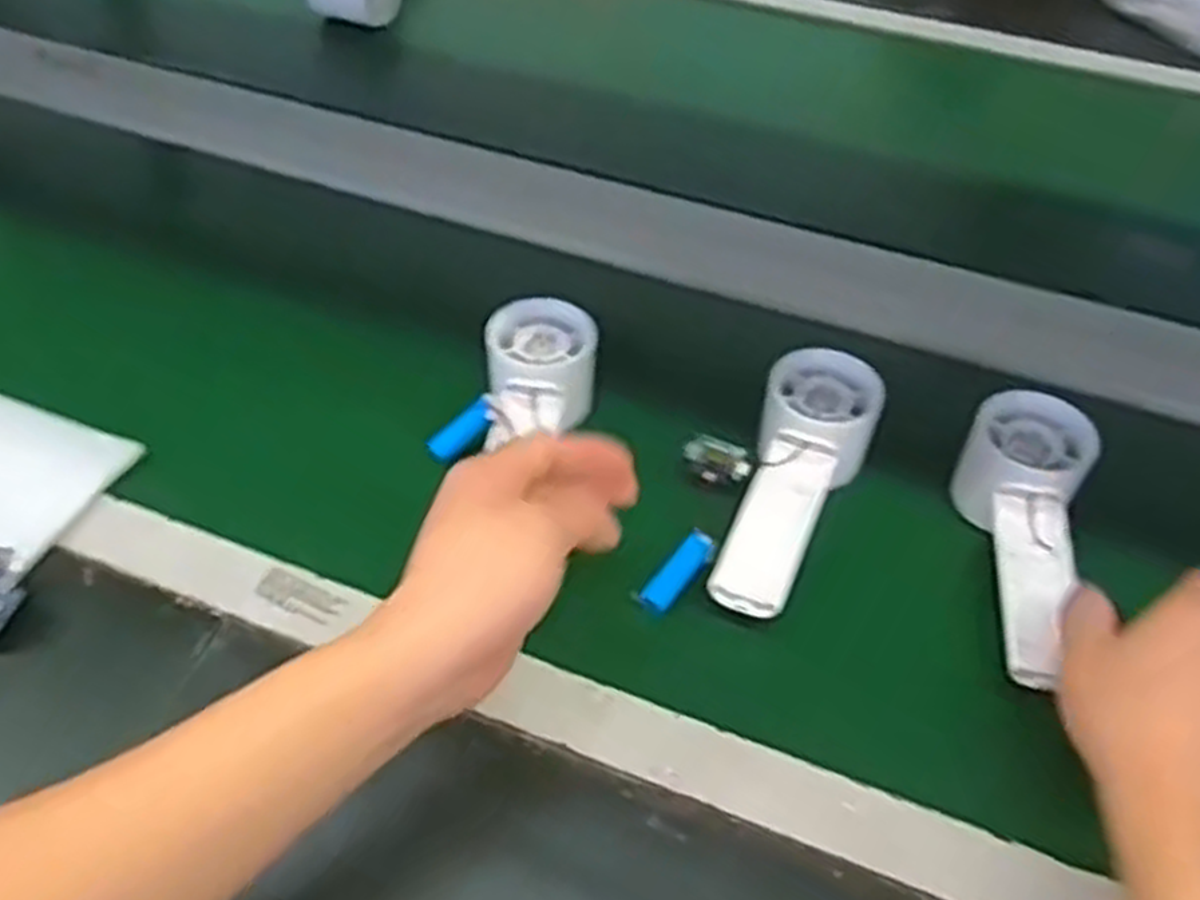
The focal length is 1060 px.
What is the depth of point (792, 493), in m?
0.513
